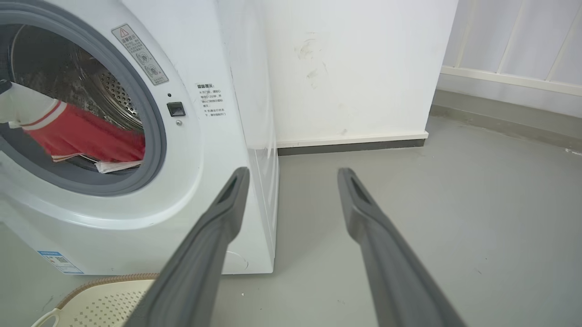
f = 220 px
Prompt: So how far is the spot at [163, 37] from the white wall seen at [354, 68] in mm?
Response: 739 millimeters

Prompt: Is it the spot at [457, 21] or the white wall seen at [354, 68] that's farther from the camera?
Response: The spot at [457, 21]

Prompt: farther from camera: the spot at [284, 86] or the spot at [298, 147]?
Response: The spot at [298, 147]

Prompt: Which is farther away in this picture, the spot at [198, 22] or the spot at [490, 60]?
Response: The spot at [490, 60]

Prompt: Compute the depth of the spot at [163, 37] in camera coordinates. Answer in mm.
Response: 268 millimeters

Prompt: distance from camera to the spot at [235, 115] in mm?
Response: 327 millimeters

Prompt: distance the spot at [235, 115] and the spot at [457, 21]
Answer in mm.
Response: 1407 millimeters

